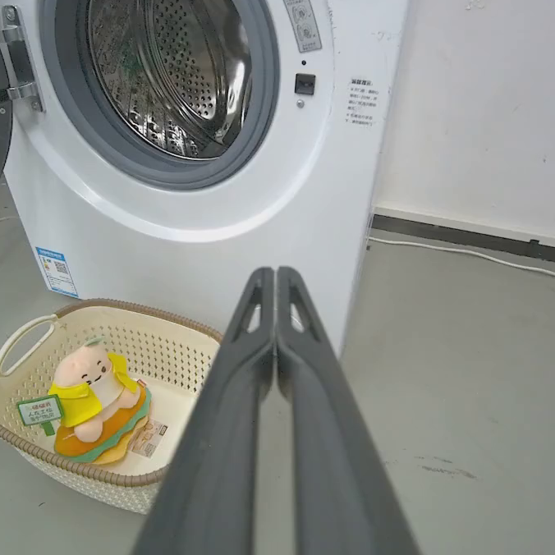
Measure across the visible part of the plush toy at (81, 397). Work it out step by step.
Real size ≈ 13.3 cm
Endpoints: (53, 379), (132, 431)
Apparent size = √((132 − 53)² + (431 − 379)²) = 95 px
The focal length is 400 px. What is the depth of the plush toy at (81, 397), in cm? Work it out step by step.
Distance = focal length × real size / apparent size = 400 × 13.3 / 95 = 56.0 cm
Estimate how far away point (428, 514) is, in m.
0.533
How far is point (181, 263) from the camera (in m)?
0.651
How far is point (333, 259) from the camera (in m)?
0.548
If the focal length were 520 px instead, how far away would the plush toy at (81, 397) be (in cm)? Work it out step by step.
Distance = focal length × real size / apparent size = 520 × 13.3 / 95 = 72.8 cm
